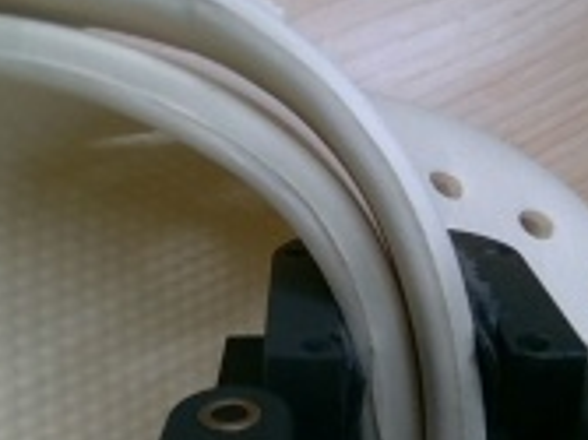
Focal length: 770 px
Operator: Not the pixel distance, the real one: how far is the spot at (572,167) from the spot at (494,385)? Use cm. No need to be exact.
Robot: 17 centimeters
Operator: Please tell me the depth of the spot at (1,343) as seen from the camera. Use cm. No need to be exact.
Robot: 14 centimeters
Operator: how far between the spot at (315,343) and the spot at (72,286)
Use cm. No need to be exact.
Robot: 7 centimeters
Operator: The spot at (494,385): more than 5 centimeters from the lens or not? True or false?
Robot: true
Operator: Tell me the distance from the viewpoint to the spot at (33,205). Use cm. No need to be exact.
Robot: 13 centimeters
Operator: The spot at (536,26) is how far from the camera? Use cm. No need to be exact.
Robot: 24 centimeters
